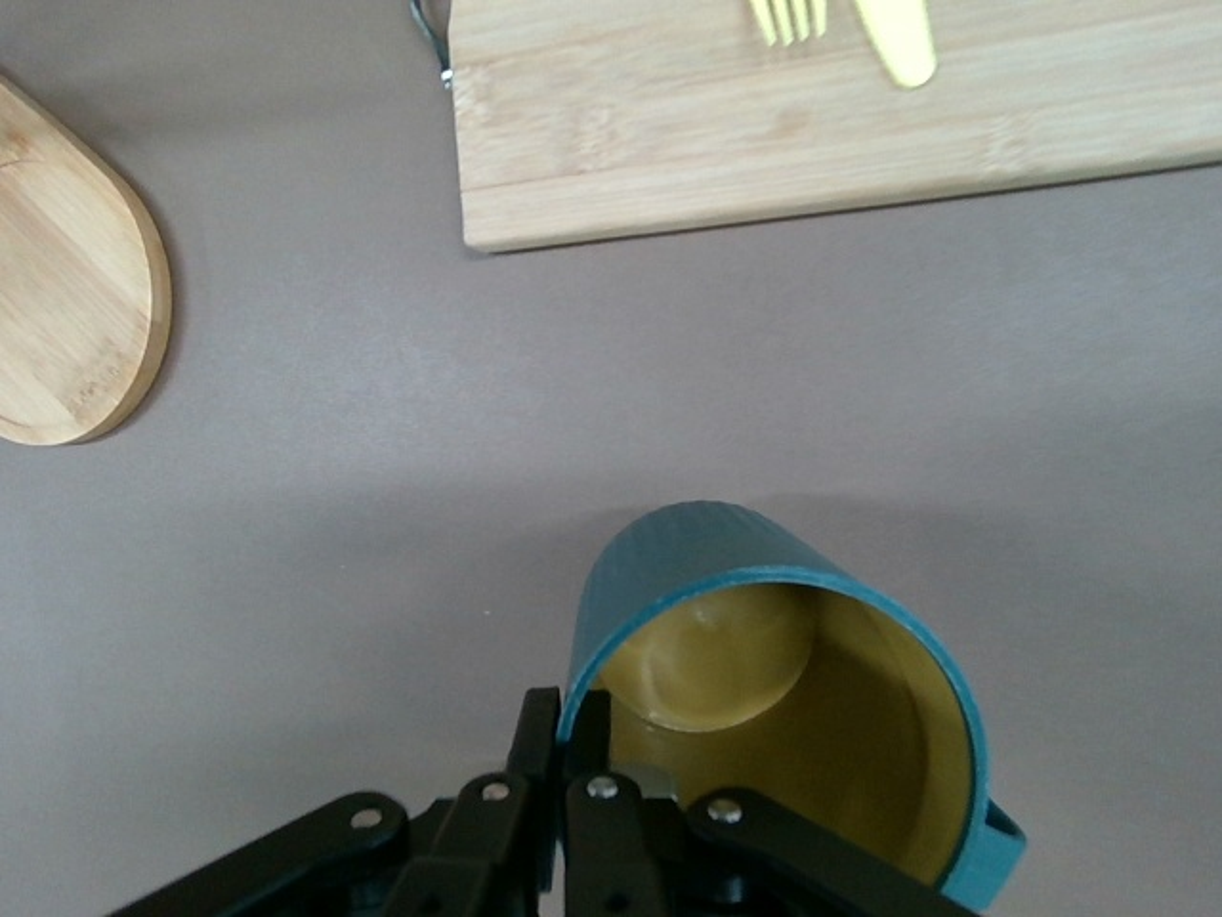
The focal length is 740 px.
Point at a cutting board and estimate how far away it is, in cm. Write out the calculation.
Pixel: (83, 256)
Edges: (84, 146), (84, 438)
Span in the image = 438 − 146 = 292 px
Physical span ≈ 12.5 cm
Distance = focal length × physical span / span in the image = 740 × 12.5 / 292 = 31.7 cm
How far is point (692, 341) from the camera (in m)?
0.27
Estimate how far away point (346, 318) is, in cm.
30.4
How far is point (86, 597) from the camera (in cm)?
34.6
